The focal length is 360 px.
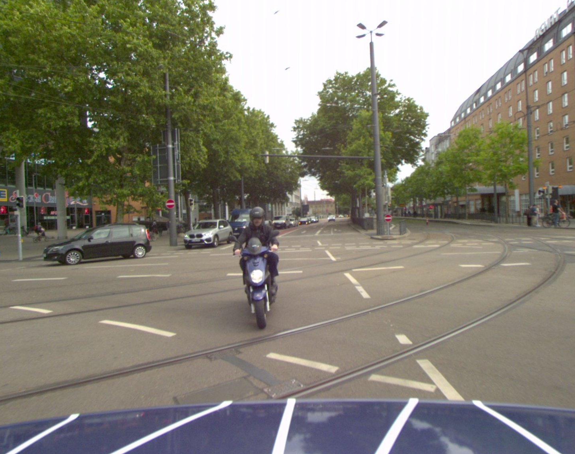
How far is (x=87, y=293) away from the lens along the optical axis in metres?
8.69

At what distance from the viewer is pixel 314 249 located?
1754cm

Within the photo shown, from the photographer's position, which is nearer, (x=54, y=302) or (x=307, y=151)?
(x=54, y=302)

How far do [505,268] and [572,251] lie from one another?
5.41 m

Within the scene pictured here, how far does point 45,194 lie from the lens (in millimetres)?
52215

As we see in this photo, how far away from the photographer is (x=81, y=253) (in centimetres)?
1475

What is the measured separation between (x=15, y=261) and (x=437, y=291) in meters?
19.9

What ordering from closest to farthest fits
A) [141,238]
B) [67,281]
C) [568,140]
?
[67,281]
[141,238]
[568,140]

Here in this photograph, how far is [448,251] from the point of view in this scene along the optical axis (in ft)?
48.9

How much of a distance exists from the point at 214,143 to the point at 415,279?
26.0 metres

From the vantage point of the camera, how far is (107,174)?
24.4 metres

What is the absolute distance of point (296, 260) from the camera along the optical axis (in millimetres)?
13457

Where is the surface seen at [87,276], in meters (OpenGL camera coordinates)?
(-6.27, -1.55, -11.44)

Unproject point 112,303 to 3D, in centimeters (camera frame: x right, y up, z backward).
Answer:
(-364, -158, -760)

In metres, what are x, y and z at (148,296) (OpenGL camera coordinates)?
(-3.14, -1.55, -8.23)

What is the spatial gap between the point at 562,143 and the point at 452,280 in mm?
51143

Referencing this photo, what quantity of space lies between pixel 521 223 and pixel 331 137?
74.3ft

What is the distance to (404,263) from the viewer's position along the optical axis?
11700 millimetres

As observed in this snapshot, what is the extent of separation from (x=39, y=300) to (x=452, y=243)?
56.5 ft

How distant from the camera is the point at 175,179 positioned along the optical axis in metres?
23.6

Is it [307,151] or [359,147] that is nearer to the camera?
[359,147]

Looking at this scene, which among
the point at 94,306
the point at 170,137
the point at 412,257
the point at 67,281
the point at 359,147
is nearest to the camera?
the point at 94,306

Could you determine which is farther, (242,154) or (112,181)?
(242,154)
